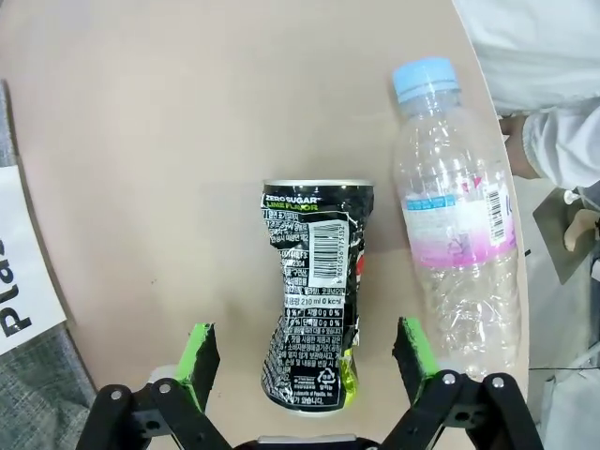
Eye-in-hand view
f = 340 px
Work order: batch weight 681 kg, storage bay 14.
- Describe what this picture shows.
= A dented black drink can lies between the green-tipped jaws of a gripper on a beige table, with a clear plastic bottle to its right and part of a person at the right edge.
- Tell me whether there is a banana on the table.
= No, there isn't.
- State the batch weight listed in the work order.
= 681 kg
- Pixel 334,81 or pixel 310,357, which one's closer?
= pixel 310,357
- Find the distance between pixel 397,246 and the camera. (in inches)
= 7.2
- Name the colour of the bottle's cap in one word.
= Blue
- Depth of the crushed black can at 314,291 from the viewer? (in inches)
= 5.6
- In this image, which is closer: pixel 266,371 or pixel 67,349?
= pixel 266,371
